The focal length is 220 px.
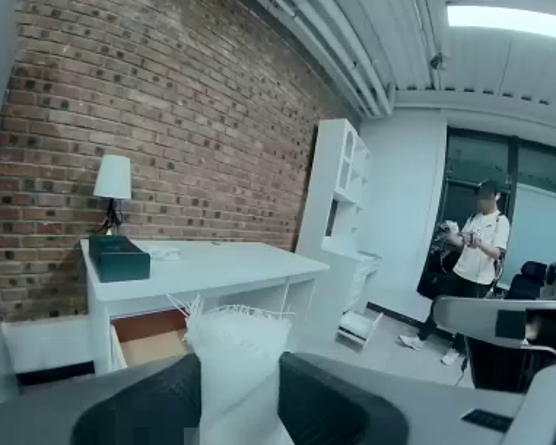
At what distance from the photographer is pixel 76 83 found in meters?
0.65

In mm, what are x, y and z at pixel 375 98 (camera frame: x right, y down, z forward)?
(1413, -1746, 2908)

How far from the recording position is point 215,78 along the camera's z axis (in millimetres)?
1252

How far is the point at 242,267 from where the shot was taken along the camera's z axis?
0.94 meters

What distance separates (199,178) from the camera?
1290mm

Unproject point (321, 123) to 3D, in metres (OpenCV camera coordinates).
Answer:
(0.471, -1.027, 2.244)

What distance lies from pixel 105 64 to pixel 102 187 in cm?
61.7

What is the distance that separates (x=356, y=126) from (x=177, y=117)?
3017 mm

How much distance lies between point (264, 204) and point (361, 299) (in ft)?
5.84

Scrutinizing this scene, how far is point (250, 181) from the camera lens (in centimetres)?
166.3

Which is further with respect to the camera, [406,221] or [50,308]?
[406,221]

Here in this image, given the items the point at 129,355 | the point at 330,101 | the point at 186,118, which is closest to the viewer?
the point at 129,355

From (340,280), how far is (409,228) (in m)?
1.70

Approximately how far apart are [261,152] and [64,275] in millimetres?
1534

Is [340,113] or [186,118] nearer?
[186,118]

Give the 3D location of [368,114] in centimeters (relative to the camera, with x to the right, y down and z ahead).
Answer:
(140.3, -164.0, 320.9)

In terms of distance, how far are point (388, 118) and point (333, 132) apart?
5.742 ft

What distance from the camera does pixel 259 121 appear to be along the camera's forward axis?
163.2cm

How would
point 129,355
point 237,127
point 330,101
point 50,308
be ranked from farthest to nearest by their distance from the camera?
point 330,101 → point 237,127 → point 50,308 → point 129,355

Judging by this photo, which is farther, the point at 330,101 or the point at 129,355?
the point at 330,101

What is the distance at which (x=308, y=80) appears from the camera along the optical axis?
2110 millimetres

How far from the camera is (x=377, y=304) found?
9.958ft

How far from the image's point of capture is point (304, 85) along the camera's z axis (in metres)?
2.05
